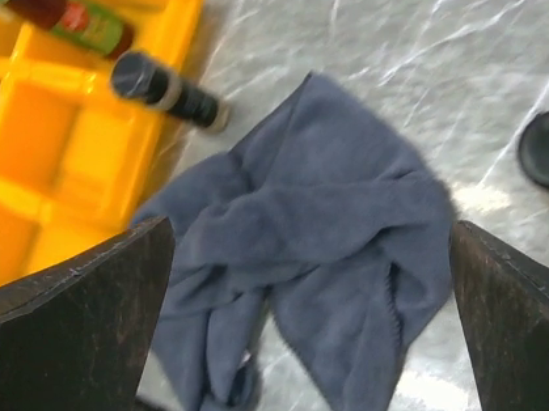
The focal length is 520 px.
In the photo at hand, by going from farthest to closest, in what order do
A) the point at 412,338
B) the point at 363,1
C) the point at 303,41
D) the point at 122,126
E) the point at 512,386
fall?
the point at 122,126 → the point at 303,41 → the point at 363,1 → the point at 412,338 → the point at 512,386

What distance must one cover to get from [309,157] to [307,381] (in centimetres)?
17.1

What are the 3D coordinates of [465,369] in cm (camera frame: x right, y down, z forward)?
(12.5, 10.7, 33.2)

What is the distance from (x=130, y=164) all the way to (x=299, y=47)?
187 millimetres

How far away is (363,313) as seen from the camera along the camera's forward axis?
1.212 ft

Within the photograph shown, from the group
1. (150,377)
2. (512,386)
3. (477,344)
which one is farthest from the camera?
(150,377)

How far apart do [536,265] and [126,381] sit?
0.094m

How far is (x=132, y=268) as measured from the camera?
4.97 inches

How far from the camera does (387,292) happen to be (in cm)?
35.6

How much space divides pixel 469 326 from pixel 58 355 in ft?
0.300

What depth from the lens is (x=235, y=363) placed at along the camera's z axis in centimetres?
41.6

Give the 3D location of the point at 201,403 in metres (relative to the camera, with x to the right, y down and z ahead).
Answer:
(-0.058, 0.159, 0.433)

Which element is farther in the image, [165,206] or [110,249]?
[165,206]

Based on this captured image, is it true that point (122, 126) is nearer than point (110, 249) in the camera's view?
No

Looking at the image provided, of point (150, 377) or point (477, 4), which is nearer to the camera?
point (477, 4)

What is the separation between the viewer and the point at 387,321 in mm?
353

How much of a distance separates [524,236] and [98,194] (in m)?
0.419

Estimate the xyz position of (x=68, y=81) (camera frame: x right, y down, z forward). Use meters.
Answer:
(-0.191, -0.116, 0.493)

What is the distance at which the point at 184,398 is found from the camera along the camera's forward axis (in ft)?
1.434

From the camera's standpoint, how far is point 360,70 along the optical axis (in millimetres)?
409

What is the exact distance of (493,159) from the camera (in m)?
0.340

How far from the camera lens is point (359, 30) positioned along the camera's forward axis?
0.415 m

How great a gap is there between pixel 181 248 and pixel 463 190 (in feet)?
0.736
